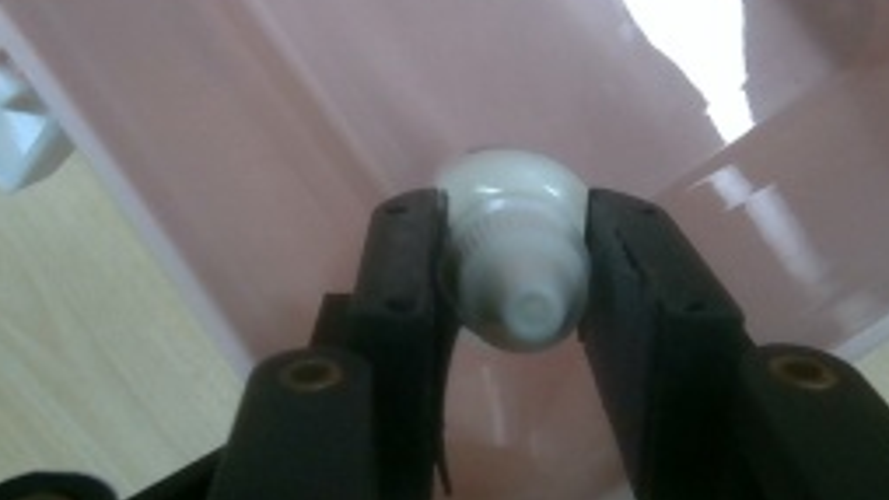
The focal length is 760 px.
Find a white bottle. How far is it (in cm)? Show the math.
Position in the image: (509, 253)
Opposite edges: (452, 254), (585, 248)
Size in the image = sqrt((585 - 452)^2 + (254 - 248)^2) = 133 px
Real size: about 1.7 cm
Depth = focal length * real size / size in the image = 760 * 1.7 / 133 = 9.7 cm
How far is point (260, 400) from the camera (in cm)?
6.5
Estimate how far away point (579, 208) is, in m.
0.10
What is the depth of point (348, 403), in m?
0.07
